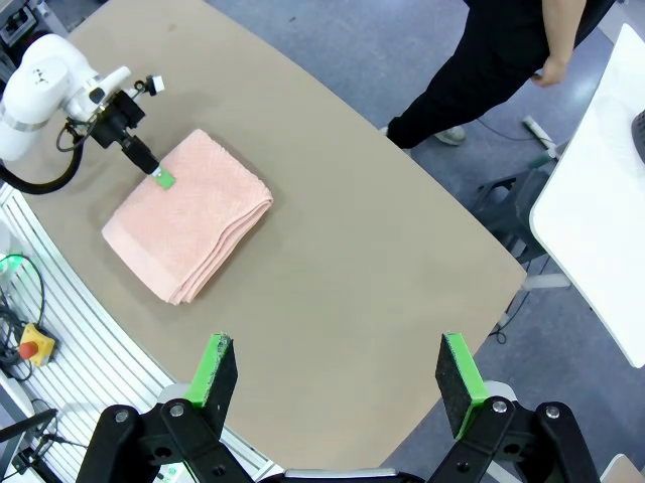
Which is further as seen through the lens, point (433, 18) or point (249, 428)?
point (433, 18)

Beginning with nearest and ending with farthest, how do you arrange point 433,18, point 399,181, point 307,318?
point 307,318
point 399,181
point 433,18

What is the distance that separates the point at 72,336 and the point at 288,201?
0.612m

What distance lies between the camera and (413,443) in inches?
60.79

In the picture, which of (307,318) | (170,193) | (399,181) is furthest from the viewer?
(399,181)

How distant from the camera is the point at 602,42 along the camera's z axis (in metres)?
2.035

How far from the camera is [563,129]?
185.5 cm

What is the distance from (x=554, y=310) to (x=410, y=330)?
1510mm

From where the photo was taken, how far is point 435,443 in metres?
1.552

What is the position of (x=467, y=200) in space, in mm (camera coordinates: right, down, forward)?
(711, -234, 1710)

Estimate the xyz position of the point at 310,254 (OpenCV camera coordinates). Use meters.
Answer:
(-0.022, 0.011, 0.643)

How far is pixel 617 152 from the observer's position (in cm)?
76.5

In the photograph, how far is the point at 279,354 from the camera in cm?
61.5

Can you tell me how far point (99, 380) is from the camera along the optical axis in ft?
2.299

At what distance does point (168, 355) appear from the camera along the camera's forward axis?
0.595 m

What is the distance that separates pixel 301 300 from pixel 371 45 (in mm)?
1609

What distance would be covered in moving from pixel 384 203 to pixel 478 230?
0.202 m

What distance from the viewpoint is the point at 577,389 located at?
163.2 cm

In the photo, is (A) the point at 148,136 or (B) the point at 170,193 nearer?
(B) the point at 170,193

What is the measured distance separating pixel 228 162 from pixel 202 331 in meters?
0.296

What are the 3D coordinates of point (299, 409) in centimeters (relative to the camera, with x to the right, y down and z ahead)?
(-4.2, 28.6, 60.5)

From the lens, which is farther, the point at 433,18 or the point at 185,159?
the point at 433,18

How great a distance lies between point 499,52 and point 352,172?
53.6cm
